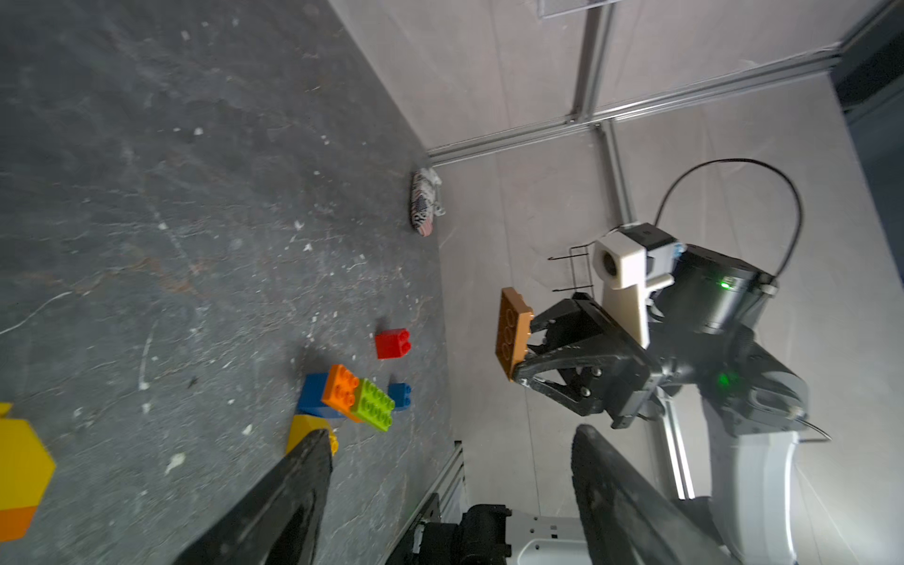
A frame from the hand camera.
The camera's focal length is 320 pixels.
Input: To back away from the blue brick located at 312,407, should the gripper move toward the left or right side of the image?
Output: Right.
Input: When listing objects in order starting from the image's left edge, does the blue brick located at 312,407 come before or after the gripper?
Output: Before.
